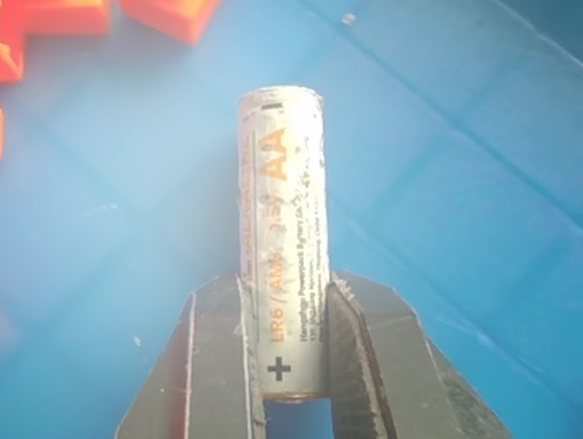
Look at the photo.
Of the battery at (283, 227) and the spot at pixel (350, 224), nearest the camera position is the battery at (283, 227).
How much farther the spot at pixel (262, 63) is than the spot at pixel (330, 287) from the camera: 3.0 cm.
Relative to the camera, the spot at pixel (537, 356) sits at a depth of 11.4 cm.
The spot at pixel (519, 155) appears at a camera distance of 12.5 cm.
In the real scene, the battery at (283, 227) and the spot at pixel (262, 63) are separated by 4.3 cm, point to point.
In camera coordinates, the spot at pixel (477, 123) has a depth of 12.6 cm.
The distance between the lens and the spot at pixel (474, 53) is 13.0 cm.
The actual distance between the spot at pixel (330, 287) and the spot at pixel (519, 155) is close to 5.4 cm.
